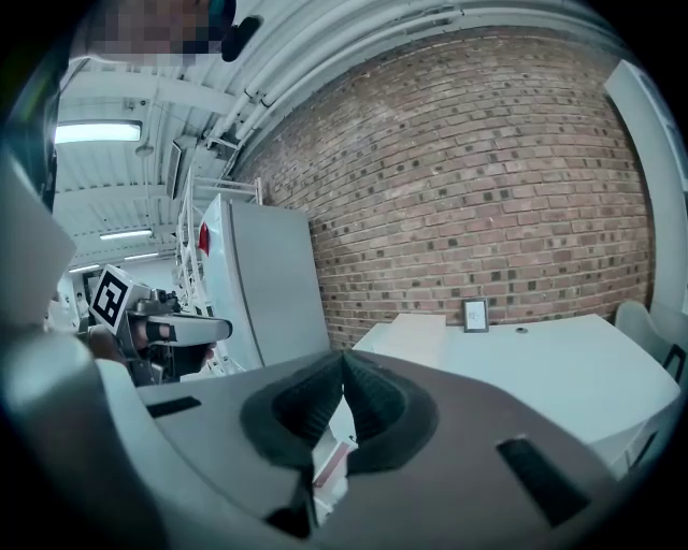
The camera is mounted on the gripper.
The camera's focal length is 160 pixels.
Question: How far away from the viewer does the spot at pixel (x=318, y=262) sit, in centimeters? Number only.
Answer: 109.1

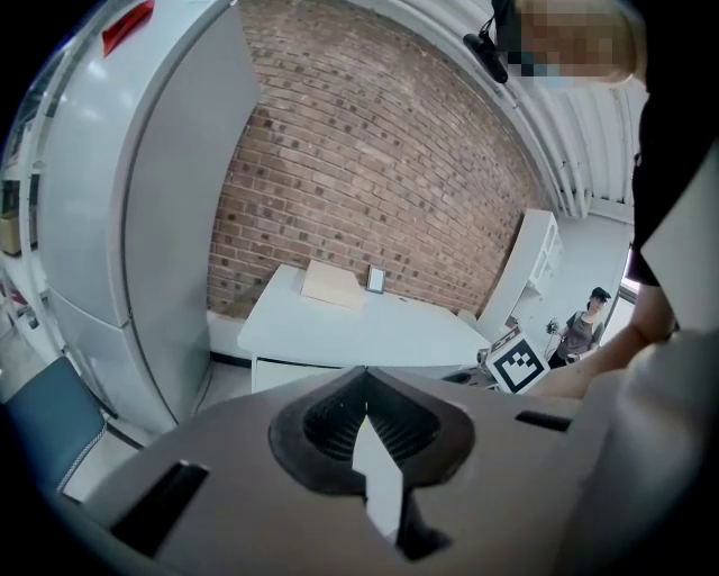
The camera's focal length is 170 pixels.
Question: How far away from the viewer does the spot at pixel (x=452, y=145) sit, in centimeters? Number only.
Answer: 79.7

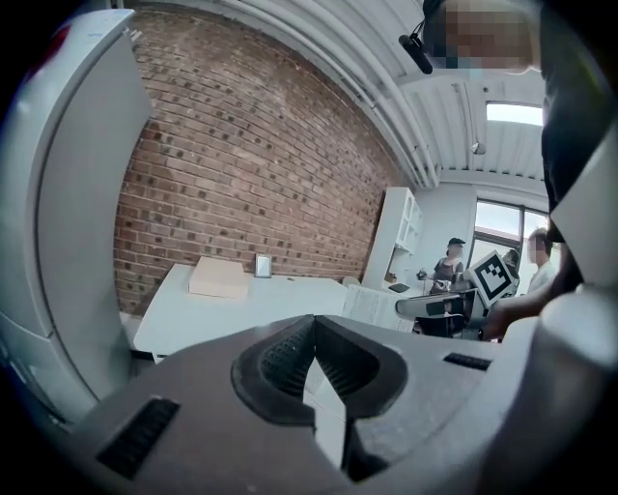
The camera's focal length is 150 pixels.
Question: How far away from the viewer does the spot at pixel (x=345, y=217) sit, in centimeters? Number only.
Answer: 132.6

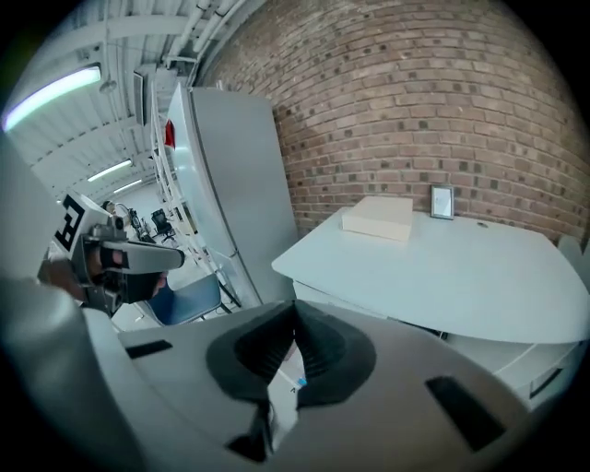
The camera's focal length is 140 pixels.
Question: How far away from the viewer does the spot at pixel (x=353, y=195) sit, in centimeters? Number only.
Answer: 73.4

